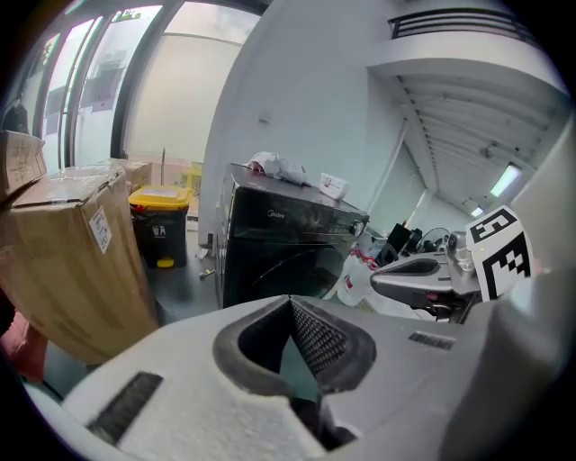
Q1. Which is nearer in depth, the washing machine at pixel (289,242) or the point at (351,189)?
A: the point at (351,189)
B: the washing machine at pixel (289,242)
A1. B

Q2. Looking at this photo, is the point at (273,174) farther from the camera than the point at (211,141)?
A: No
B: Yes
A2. A

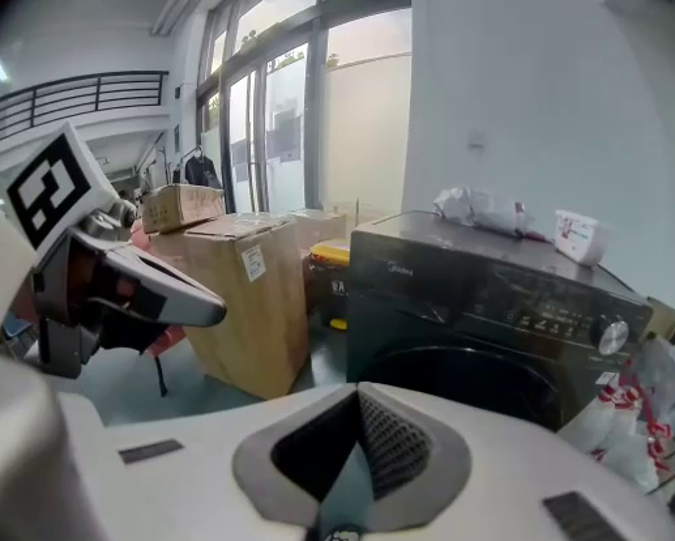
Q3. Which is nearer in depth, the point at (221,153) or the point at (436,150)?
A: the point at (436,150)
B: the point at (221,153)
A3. A

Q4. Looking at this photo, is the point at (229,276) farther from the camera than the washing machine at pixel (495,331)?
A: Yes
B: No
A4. A

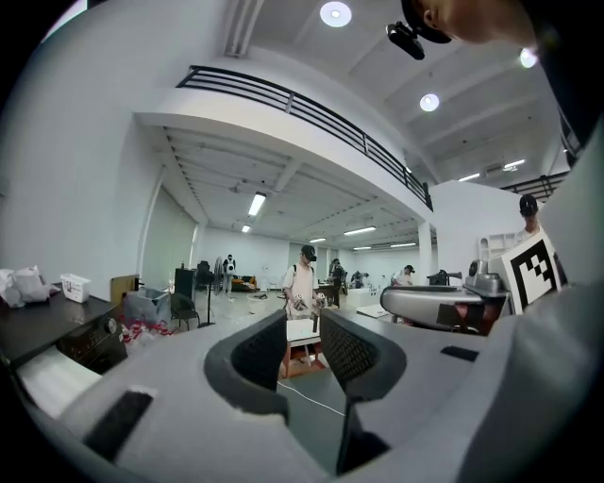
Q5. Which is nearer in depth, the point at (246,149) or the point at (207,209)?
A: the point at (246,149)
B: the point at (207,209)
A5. A

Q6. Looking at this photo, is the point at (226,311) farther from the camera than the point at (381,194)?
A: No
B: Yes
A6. B

